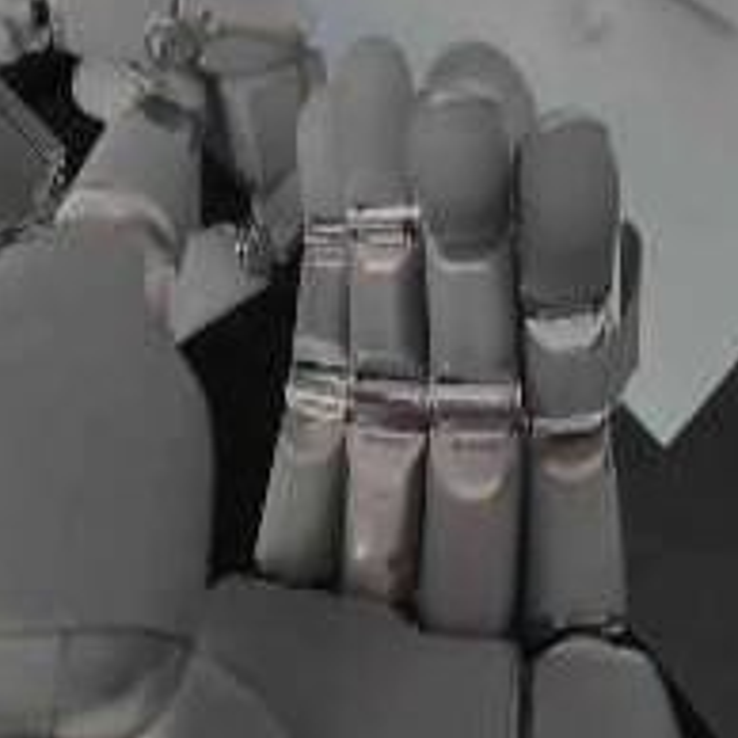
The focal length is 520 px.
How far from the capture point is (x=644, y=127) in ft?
0.583

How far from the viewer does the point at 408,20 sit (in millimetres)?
233

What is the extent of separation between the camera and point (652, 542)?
301 mm

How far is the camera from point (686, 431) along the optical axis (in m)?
0.248

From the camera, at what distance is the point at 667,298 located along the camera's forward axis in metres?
0.210

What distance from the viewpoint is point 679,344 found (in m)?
0.218

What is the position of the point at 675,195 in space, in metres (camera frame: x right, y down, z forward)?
(0.121, -0.049, 0.183)

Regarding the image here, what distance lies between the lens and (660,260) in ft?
0.668

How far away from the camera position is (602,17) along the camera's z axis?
0.549 feet

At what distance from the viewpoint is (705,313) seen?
0.654ft
